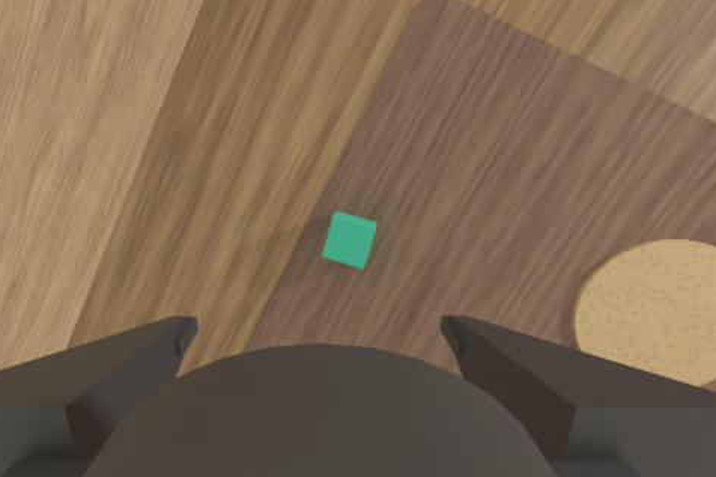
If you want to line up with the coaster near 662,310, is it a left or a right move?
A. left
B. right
B
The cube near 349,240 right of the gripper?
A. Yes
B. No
A
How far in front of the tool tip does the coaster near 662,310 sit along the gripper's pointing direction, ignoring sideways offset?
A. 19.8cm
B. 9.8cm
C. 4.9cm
B
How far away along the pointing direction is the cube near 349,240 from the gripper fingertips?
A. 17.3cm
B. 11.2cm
B
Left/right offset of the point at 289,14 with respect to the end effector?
1.9cm to the left
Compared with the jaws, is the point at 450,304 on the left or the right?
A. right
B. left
A
